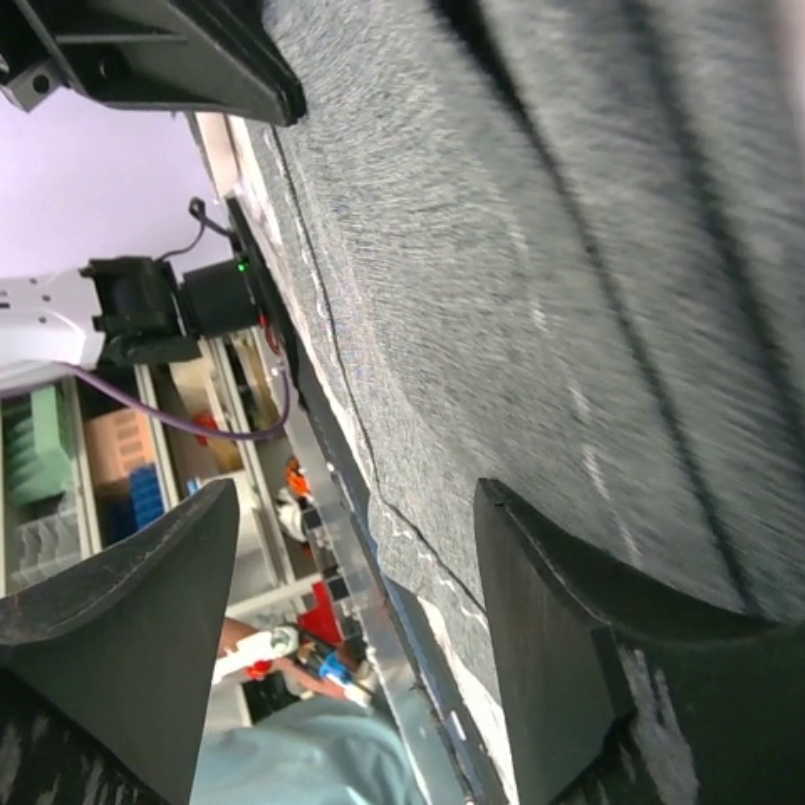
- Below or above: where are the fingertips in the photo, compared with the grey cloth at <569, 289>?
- below
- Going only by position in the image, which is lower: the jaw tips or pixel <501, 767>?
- pixel <501, 767>
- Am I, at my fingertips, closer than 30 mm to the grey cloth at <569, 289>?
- no
